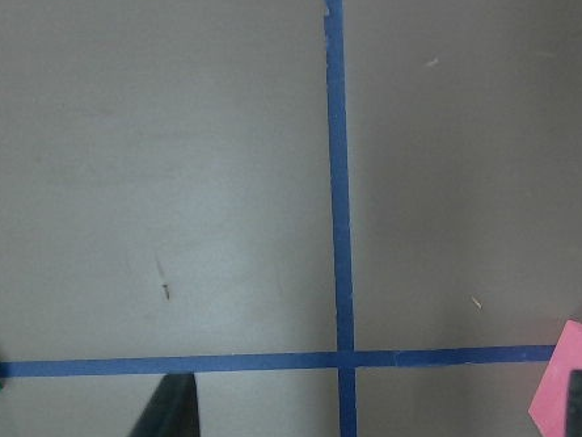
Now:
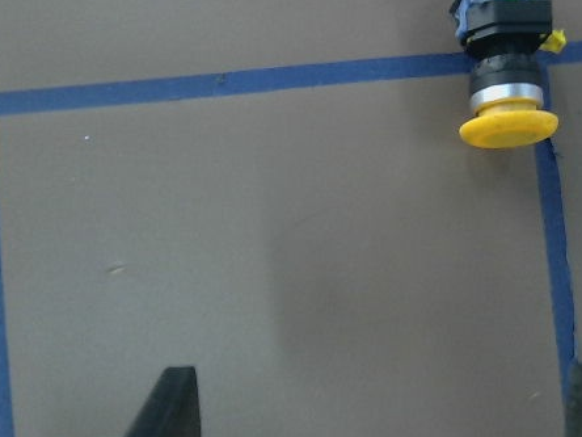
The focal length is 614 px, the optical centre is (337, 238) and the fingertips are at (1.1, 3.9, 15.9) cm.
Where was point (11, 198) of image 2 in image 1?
[353, 1]
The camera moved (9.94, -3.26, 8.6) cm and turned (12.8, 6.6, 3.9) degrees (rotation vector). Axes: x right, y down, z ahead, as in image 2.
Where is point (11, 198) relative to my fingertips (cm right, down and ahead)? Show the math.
Match in image 1: (353, 1)
Lens distortion: small
Corrected for the turn = (353, 1) rotated by (-12.8, -6.6, -3.9) degrees = (272, 149)
Shift in x = 272 - 11 = 261 px
Pixels from centre = 272 - 337 = -65 px
Depth = (focal length * move right - pixels from centre * move ahead) / shift = (614 * 9.94 - (-65) * 8.6) / 261 = (6103.16 - (-559)) / 261 = 6662.16 / 261 = 25.5 cm
Right of the camera = (x - centre x) * depth / focal length = (11 - 337) * 25.5 / 614 = -13.5 cm
Down from the camera = (y - centre y) * depth / focal length = (198 - 238) * 25.5 / 614 = -1.7 cm
Offset = (right, down, depth) - fingertips = (-13.5, -1.7, 25.5) - (1.1, 3.9, 15.9) = (-14.6, -5.6, 9.6) cm
Would closing now pinch that exact spot? no
